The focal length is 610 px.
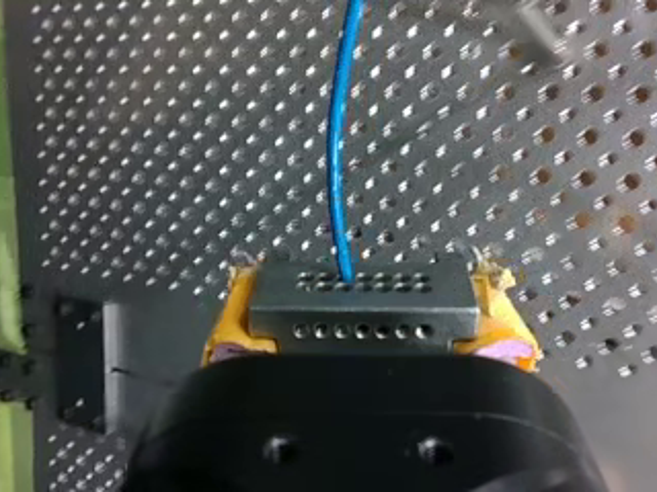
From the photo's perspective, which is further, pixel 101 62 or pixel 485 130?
pixel 101 62

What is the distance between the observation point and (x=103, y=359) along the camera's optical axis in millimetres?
454

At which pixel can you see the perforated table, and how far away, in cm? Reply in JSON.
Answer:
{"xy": [645, 154], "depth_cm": 27.8}

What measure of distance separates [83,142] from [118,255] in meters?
0.082

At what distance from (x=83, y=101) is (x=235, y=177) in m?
0.133

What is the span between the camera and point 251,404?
0.258 ft

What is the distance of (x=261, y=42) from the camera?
36.3 centimetres

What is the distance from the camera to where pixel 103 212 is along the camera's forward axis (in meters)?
0.440

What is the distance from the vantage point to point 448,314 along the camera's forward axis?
10.9 cm

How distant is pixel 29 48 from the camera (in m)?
0.449

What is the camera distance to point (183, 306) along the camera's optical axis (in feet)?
1.373

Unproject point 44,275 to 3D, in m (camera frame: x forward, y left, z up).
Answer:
(0.477, 0.214, -0.023)

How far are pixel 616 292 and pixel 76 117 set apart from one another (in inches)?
14.29

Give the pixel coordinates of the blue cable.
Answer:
(339,132)

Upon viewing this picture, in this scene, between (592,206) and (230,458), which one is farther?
(592,206)

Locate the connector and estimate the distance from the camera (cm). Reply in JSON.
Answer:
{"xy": [360, 294], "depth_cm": 11.5}

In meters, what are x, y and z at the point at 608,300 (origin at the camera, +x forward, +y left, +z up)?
(0.293, -0.136, -0.026)

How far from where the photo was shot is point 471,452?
70mm

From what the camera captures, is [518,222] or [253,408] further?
[518,222]
